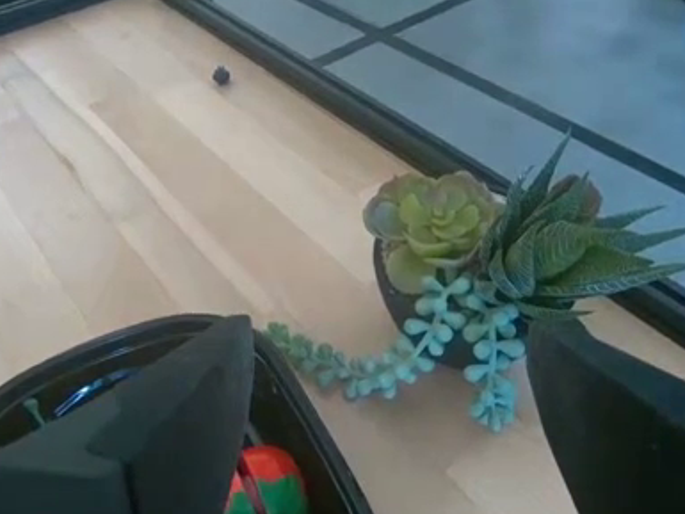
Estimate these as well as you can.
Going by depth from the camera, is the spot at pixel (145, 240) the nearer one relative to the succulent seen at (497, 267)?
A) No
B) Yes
A
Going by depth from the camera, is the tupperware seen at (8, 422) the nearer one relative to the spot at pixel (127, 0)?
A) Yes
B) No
A
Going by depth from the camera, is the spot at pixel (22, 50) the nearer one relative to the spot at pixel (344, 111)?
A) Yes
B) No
B
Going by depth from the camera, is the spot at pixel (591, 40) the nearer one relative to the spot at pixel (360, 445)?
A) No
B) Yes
A
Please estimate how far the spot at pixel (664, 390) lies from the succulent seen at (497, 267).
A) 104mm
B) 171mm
B
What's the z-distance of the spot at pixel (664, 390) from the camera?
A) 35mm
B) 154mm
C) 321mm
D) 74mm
D
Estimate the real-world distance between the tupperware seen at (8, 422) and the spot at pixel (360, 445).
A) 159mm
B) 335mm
A
